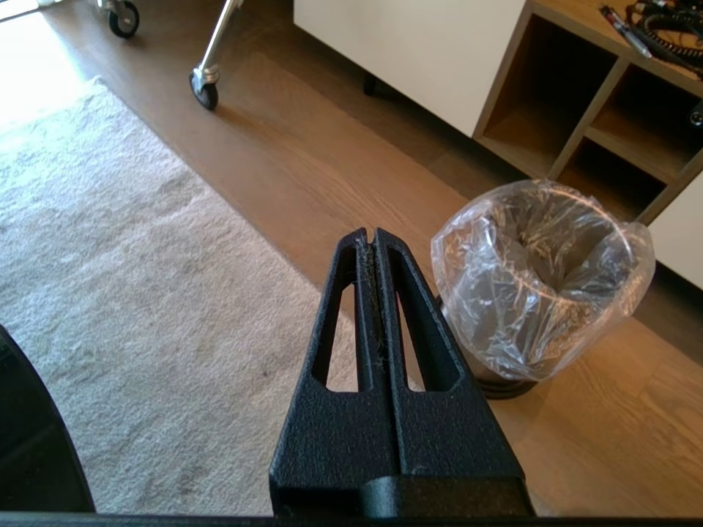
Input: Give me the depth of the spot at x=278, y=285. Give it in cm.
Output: ~93.3 cm.
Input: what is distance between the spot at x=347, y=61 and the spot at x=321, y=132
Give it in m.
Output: ~0.337 m.
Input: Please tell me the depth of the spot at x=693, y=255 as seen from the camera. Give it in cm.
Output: ~86.5 cm.
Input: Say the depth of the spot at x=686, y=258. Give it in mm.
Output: ~878 mm.
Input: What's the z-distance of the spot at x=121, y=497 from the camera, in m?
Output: ~0.686 m.
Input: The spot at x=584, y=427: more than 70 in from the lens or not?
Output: No.
